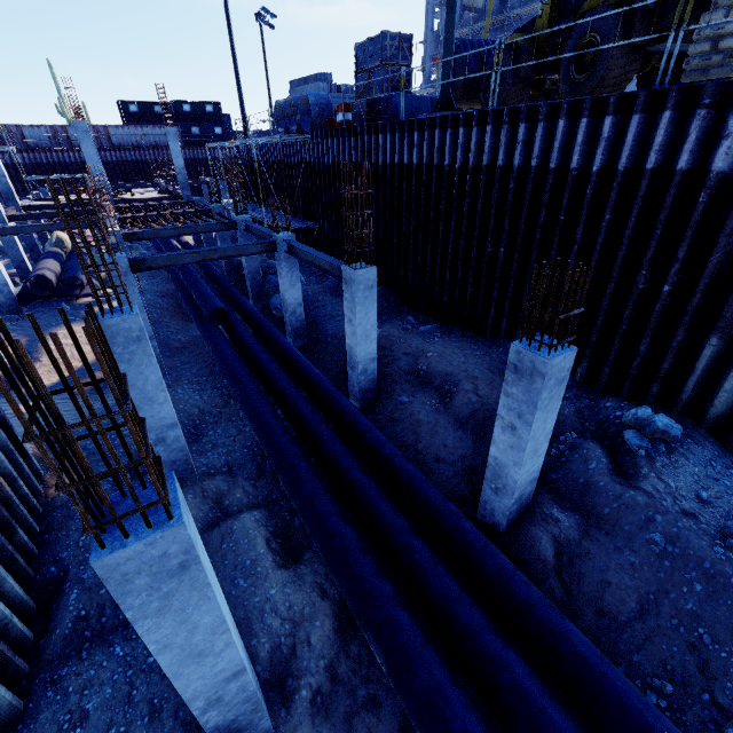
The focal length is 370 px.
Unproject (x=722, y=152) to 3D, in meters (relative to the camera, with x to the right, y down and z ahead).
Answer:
(5.80, -3.48, 5.98)

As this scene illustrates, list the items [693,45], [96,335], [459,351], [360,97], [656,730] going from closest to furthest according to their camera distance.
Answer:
[96,335] < [656,730] < [693,45] < [459,351] < [360,97]

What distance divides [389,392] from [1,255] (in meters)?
32.4

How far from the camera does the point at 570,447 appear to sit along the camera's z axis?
290 inches

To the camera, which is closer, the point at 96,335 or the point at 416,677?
the point at 96,335

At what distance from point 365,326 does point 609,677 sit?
24.2 ft

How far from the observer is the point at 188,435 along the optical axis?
10.8 meters

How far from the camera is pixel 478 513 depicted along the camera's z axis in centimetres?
700

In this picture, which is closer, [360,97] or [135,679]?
[135,679]

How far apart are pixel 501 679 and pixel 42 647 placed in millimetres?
6805

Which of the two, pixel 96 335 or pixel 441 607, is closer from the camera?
pixel 96 335

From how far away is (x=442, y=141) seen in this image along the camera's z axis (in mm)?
10891

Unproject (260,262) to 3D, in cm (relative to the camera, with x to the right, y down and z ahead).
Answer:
(-621, -608, 2148)

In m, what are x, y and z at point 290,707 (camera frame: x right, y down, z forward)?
(-1.13, 5.06, 5.44)

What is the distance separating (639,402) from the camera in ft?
26.5

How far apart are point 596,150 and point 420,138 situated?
18.9 feet

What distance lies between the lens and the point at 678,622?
5.27 metres

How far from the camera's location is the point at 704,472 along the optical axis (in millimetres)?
6535

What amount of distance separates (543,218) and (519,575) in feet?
25.5

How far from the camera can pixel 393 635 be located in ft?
15.0

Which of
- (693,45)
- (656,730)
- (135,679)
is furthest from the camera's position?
(693,45)

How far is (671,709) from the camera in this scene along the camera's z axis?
4840mm

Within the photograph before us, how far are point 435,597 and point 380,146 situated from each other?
45.2 ft
